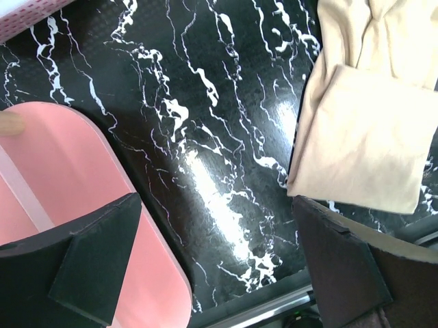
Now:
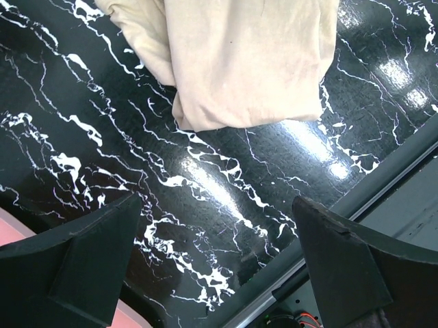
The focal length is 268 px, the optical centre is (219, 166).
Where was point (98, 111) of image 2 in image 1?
[225, 73]
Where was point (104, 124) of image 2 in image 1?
[226, 87]
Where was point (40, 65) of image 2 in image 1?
[191, 14]
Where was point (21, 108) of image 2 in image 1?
[156, 45]
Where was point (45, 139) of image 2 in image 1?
[165, 81]
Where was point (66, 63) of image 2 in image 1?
[216, 20]
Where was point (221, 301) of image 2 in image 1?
[260, 286]
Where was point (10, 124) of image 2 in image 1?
[139, 55]
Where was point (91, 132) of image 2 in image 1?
[210, 90]
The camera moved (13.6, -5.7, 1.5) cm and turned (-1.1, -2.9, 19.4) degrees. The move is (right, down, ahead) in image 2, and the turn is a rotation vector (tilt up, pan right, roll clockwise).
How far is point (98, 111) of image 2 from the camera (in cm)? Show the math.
In image 1: (225, 73)
Lens distortion: small
Without the rotation = (225, 73) rotated by (1.1, 2.9, -19.4) degrees = (206, 68)
Disparity in x = 206 − 98 = 108 px
Pixels from centre = 206 − 219 = -13 px
Depth = (focal length × move right − pixels from centre × move ahead) / disparity = (268 × 13.6 − (-13) × 1.5) / 108 = (3644.8 − (-19.5)) / 108 = 3664.3 / 108 = 33.9 cm
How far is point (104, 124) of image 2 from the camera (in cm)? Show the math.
In image 1: (226, 87)
Lens distortion: small
Without the rotation = (226, 87) rotated by (1.1, 2.9, -19.4) degrees = (212, 81)
Disparity in x = 212 − 104 = 108 px
Pixels from centre = 212 − 219 = -7 px
Depth = (focal length × move right − pixels from centre × move ahead) / disparity = (268 × 13.6 − (-7) × 1.5) / 108 = (3644.8 − (-10.5)) / 108 = 3655.3 / 108 = 33.8 cm
